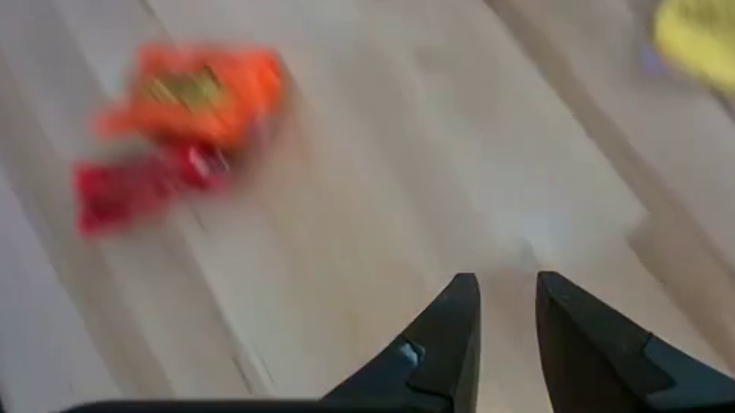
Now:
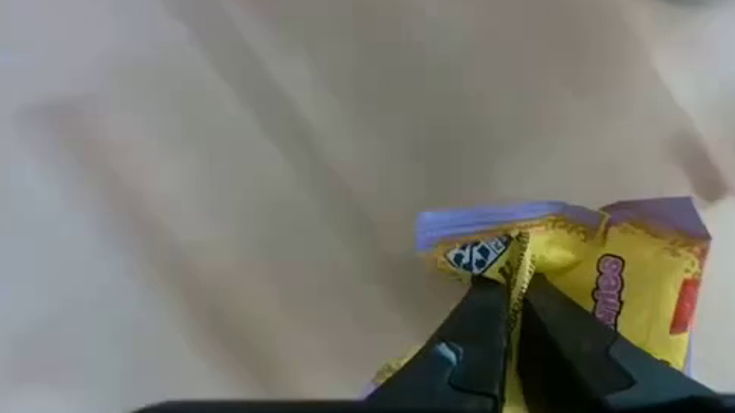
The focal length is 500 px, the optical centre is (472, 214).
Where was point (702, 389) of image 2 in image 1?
on the gripper
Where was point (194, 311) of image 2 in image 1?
[498, 24]
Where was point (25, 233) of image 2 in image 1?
out of view
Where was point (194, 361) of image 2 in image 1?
[498, 54]
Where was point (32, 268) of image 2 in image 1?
[416, 10]
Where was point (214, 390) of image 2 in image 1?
[509, 70]
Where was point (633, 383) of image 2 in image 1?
on the gripper
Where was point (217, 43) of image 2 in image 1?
out of view
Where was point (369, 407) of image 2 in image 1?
on the gripper
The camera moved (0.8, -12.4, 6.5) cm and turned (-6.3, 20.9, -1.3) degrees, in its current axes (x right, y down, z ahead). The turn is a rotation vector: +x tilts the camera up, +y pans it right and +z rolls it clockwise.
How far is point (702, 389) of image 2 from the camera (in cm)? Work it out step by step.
Same point in image 1: it moves with the camera, so can't triangulate
Estimated depth ~ 6.2 cm
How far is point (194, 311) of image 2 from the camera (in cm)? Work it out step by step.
Same point in image 1: (498, 24)
Lens distortion: small
Without the rotation = (498, 24) rotated by (6.3, -20.9, 1.3) degrees = (312, -55)
Disparity in y = -55 - 311 = -366 px
Pixels from centre = -55 - 214 = -269 px
Depth = (focal length * move down - pixels from centre * move ahead) / disparity = (500 * (-12.4) - (-269) * 6.5) / (-366) = (-6200 - (-1748.5)) / (-366) = -4451.5 / (-366) = 12.2 cm
